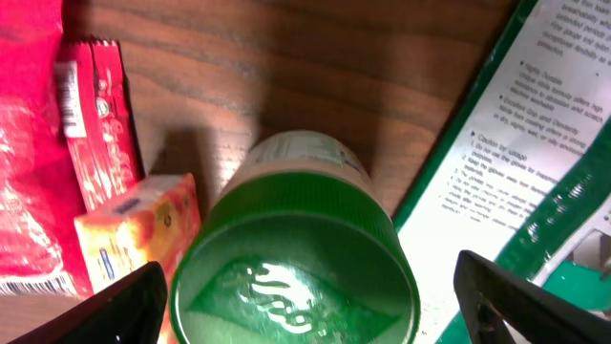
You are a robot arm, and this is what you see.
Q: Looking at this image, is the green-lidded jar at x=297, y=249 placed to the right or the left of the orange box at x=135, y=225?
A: right
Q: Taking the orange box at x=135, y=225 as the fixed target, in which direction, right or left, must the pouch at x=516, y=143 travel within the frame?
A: left
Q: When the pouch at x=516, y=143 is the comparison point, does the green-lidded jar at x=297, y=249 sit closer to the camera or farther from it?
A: closer
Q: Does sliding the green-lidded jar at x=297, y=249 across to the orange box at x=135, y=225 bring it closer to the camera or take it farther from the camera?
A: farther
